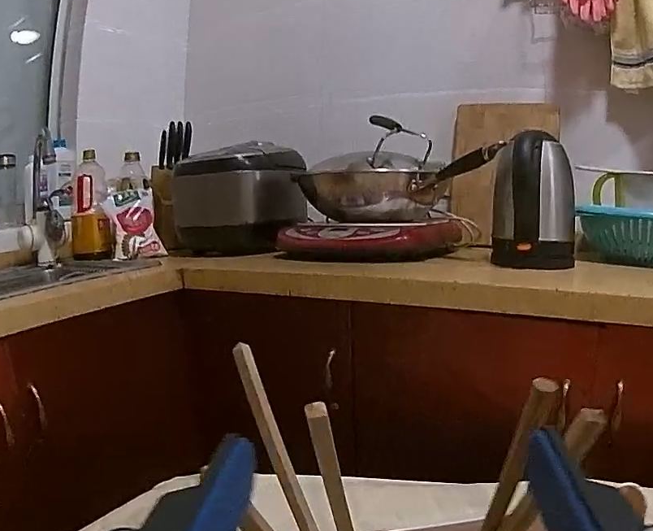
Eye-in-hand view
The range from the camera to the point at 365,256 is 87.1 cm.
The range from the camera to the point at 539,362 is 61.1 cm.
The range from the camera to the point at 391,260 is 87.6 cm.
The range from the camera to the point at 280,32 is 142.3 cm.
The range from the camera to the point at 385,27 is 125.9 cm.
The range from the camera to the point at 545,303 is 59.9 cm.
